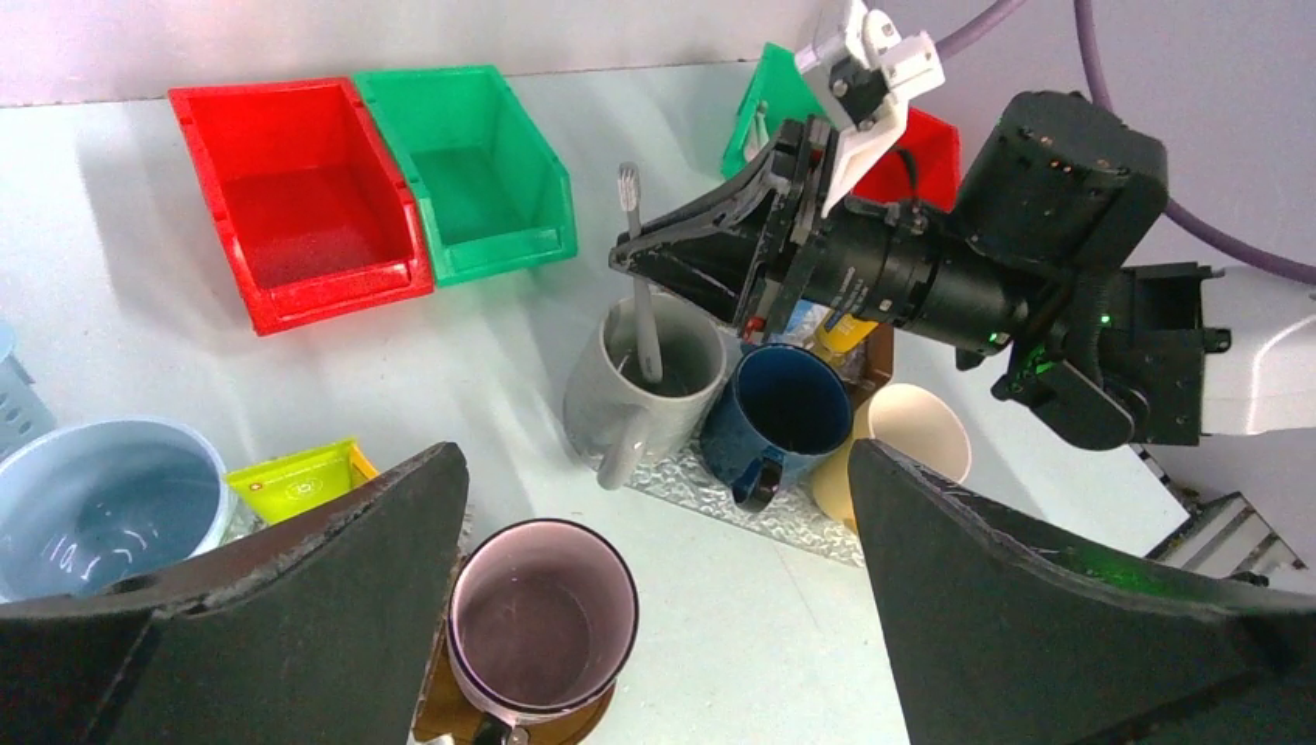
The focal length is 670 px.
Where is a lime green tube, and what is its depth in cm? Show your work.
Position in the image: (295, 477)
Endpoints: (242, 501), (370, 462)
Size in pixels = √((370 − 242)² + (501 − 462)²) = 134 px
Real size ≈ 5.0 cm
Depth = focal length × real size / size in pixels = 670 × 5.0 / 134 = 25.0 cm
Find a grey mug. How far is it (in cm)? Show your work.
Position in the image: (635, 398)
Endpoints: (581, 352), (695, 427)
Size in pixels = √((695 − 581)² + (427 − 352)²) = 136 px
Real size ≈ 9.3 cm
Depth = focal length × real size / size in pixels = 670 × 9.3 / 136 = 45.8 cm
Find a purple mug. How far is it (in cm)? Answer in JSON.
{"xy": [543, 618], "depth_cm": 38.8}
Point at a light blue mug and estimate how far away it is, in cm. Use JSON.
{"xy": [92, 505], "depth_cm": 32.8}
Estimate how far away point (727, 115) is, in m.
0.798
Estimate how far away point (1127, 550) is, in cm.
59.7
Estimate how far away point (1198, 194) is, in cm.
63.6
